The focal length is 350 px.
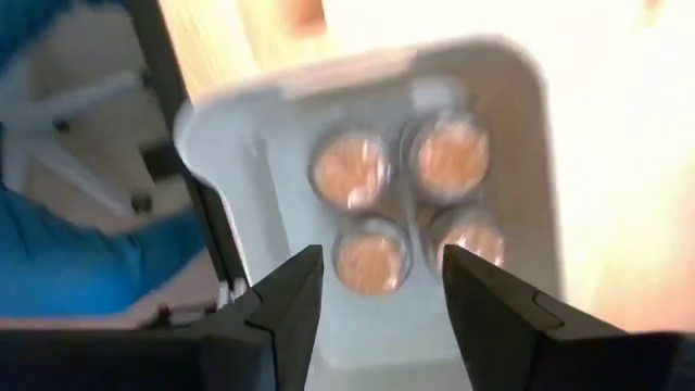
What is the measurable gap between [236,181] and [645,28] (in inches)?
8.90

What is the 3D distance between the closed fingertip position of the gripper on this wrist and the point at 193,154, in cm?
8.8

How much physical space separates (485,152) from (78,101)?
1.173m

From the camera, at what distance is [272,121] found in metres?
0.209

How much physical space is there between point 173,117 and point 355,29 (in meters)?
0.122

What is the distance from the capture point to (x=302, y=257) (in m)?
0.093

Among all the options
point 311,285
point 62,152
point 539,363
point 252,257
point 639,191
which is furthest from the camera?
point 62,152

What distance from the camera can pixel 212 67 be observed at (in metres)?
0.205

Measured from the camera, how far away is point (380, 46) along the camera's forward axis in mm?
194

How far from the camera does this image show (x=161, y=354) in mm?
36

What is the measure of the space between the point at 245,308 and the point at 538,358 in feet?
0.172

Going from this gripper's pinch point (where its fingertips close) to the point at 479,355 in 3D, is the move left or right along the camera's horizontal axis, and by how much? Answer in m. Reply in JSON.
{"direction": "right", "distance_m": 0.020}

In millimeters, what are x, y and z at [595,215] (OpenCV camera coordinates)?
(146, 11, 206)

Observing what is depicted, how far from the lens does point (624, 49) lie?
18.4cm

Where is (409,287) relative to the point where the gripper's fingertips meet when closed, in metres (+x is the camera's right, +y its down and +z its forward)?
(0.029, 0.040, 0.117)

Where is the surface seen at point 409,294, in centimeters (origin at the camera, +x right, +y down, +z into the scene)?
(4.0, 6.4, 22.7)

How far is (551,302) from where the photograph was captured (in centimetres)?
6.8

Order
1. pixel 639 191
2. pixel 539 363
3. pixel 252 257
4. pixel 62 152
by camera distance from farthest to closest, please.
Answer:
pixel 62 152 > pixel 639 191 > pixel 252 257 > pixel 539 363

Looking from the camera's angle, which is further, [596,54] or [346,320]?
[346,320]

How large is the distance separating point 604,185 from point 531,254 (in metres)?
0.057

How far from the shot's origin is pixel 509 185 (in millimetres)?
206

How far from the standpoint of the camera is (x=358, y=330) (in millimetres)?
235

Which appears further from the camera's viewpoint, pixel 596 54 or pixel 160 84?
pixel 160 84

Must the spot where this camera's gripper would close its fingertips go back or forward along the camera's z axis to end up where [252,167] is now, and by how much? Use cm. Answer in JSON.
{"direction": "forward", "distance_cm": 9.2}

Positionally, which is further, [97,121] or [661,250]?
[97,121]

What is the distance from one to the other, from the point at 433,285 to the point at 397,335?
0.140 feet

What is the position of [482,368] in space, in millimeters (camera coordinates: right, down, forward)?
(31, 39, 80)
